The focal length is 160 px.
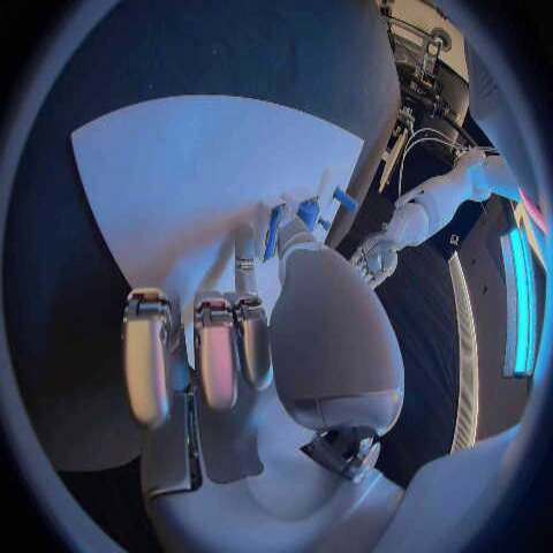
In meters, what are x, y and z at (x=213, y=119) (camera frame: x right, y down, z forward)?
(-0.032, -0.068, 0.065)

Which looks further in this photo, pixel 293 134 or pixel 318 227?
pixel 318 227

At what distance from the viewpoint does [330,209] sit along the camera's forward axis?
0.277 m

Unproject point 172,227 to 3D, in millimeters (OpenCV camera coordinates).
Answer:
(-62, -23, 83)

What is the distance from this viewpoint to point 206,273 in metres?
0.129

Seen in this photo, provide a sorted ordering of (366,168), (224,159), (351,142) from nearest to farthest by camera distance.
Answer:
(224,159) → (351,142) → (366,168)

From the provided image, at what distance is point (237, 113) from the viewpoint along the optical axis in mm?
73

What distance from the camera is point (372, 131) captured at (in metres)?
0.261

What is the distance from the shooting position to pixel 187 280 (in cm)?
11.5

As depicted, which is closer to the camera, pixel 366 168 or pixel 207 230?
pixel 207 230

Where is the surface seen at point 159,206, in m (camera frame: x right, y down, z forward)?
(-0.062, -0.030, 0.070)

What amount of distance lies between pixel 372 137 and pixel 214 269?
0.432 meters

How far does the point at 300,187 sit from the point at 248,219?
0.074 meters

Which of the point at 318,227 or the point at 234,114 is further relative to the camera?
the point at 318,227

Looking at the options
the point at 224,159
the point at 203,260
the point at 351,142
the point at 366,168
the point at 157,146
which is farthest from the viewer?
the point at 366,168

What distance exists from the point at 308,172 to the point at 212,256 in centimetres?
12.7

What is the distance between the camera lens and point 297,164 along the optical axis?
5.51 inches

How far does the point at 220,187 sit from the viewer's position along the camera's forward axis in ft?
0.311

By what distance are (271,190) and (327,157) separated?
0.102 metres

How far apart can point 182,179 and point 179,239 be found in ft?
0.106

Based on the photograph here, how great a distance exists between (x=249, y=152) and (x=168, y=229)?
68 millimetres

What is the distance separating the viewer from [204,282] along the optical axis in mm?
132

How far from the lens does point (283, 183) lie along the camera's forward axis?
0.142m
